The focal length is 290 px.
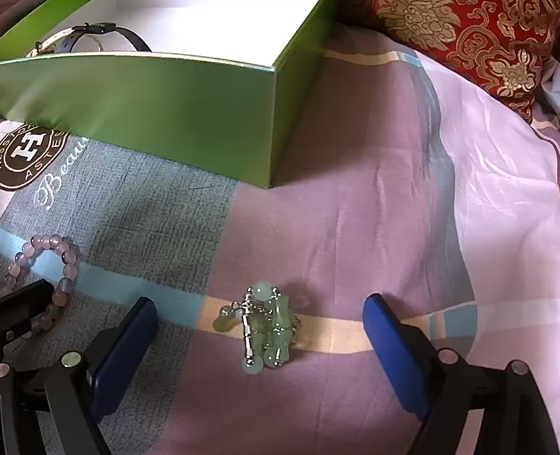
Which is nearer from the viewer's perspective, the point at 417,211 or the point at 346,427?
the point at 346,427

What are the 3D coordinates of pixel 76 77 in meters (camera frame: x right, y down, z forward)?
(-0.100, -0.074, 0.100)

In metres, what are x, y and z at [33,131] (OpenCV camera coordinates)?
(-0.196, -0.076, 0.154)

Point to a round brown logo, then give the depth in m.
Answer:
[29,155], 0.145 m

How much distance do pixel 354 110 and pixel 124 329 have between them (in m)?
0.173

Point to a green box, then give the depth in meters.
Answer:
(154, 104), 0.108 meters

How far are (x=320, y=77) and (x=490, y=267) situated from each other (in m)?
0.167

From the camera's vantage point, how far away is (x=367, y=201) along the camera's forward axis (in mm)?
141

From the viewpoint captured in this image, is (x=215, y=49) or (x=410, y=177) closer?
(x=410, y=177)

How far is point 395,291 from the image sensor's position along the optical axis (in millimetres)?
120

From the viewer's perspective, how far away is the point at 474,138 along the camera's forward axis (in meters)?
0.170

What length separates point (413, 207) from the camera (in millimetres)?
138

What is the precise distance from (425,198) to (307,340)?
96 millimetres

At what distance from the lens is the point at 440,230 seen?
0.133 meters

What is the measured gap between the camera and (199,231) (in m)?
0.133

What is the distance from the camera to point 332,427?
0.306 feet

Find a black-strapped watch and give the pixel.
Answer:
(103, 35)

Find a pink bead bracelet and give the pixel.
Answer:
(66, 262)

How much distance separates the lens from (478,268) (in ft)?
0.392

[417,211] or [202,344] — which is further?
[417,211]

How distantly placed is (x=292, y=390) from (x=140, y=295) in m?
0.078
